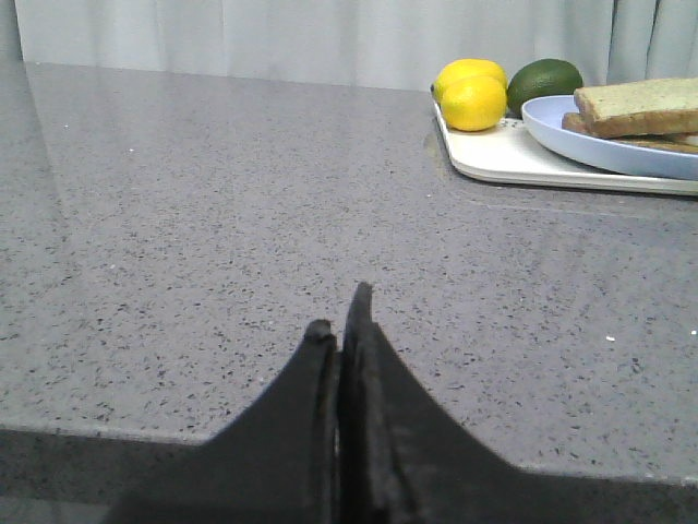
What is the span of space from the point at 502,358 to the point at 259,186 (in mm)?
233

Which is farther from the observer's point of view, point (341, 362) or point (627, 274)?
point (627, 274)

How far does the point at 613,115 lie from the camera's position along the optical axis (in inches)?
17.93

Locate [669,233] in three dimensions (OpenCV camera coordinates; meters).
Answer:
(0.217, -0.003, 0.366)

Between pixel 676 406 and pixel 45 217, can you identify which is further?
pixel 45 217

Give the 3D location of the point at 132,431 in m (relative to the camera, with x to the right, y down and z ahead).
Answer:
(-0.076, 0.068, 0.189)

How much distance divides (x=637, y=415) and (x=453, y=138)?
0.370 m

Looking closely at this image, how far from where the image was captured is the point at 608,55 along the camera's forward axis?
2.348 ft

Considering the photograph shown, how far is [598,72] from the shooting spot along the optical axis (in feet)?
2.403

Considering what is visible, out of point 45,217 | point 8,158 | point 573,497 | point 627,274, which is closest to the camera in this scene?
point 573,497

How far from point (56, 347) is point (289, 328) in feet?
0.322

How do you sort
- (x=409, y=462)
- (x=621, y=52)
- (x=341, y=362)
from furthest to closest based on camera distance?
1. (x=621, y=52)
2. (x=341, y=362)
3. (x=409, y=462)

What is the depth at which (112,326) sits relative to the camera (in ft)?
0.792

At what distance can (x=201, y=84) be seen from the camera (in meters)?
0.709

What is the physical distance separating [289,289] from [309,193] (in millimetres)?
132

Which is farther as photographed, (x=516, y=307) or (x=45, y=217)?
(x=45, y=217)

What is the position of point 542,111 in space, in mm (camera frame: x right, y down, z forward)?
(199, -130, 556)

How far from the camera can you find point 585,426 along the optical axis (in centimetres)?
20.3

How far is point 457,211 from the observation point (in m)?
0.377

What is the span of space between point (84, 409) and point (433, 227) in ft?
0.746

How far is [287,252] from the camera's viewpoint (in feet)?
1.021

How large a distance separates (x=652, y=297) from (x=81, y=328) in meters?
0.286

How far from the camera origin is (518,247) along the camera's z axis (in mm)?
332
